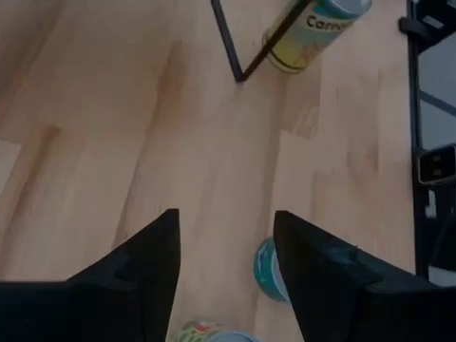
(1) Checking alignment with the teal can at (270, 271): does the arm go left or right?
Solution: Looks like right.
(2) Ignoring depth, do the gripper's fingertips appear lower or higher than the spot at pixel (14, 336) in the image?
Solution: In the image, the gripper's fingertips appear higher than the spot at pixel (14, 336).
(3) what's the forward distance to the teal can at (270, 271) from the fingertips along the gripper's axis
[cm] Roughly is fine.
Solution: 12 cm forward.
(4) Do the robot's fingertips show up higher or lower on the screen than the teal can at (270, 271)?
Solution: The robot's fingertips are higher in the camera image.
